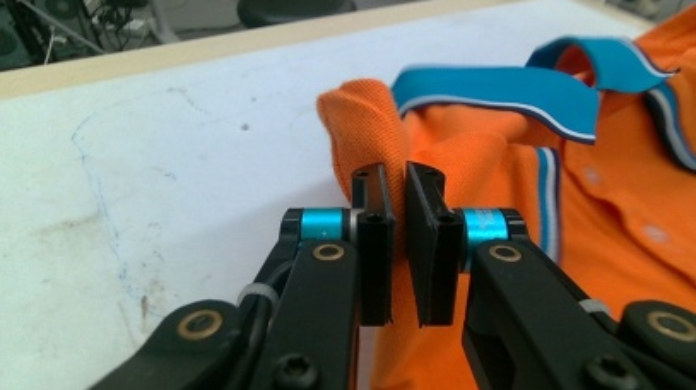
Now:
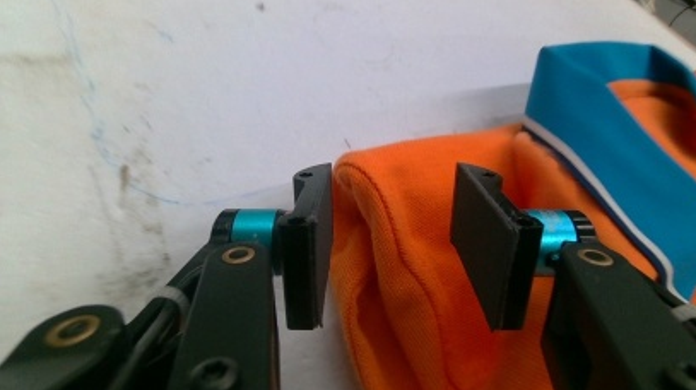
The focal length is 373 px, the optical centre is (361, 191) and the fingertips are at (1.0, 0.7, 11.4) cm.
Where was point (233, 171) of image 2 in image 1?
[229, 283]
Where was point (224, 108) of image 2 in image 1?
[219, 227]
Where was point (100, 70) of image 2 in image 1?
[122, 219]
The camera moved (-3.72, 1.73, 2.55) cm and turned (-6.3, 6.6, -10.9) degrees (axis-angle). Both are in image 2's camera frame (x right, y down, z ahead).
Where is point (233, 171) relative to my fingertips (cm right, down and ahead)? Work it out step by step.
In image 1: (229, 283)
Lens distortion: small
With the camera's turn undone = (229, 283) rotated by (6.3, -6.6, 10.9) degrees = (169, 213)
Disparity in x = 169 - 233 = -64 px
Pixels from centre = 169 - 361 = -192 px
Depth = (focal length * move right - pixels from centre * move ahead) / disparity = (373 * (-3.72) - (-192) * 2.55) / (-64) = (-1387.56 - (-489.6)) / (-64) = -897.96 / (-64) = 14.0 cm
Right of the camera = (x - centre x) * depth / focal length = (233 - 361) * 14.0 / 373 = -4.8 cm
Down from the camera = (y - centre y) * depth / focal length = (171 - 191) * 14.0 / 373 = -0.8 cm
Offset = (right, down, depth) - fingertips = (-4.8, -0.8, 14.0) - (1.0, 0.7, 11.4) = (-5.8, -1.5, 2.6) cm
Is that point where the fingertips would close? no
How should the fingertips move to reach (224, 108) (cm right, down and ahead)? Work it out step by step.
In image 1: (219, 227)
Lens distortion: small
With the camera's turn undone = (219, 227) rotated by (6.3, -6.6, 10.9) degrees = (167, 154)
Disparity in x = 167 - 224 = -57 px
Pixels from centre = 167 - 361 = -194 px
Depth = (focal length * move right - pixels from centre * move ahead) / disparity = (373 * (-3.72) - (-194) * 2.55) / (-57) = (-1387.56 - (-494.7)) / (-57) = -892.86 / (-57) = 15.7 cm
Right of the camera = (x - centre x) * depth / focal length = (224 - 361) * 15.7 / 373 = -5.8 cm
Down from the camera = (y - centre y) * depth / focal length = (108 - 191) * 15.7 / 373 = -3.5 cm
Offset = (right, down, depth) - fingertips = (-5.8, -3.5, 15.7) - (1.0, 0.7, 11.4) = (-6.8, -4.2, 4.3) cm
Is that point where the fingertips would close? no
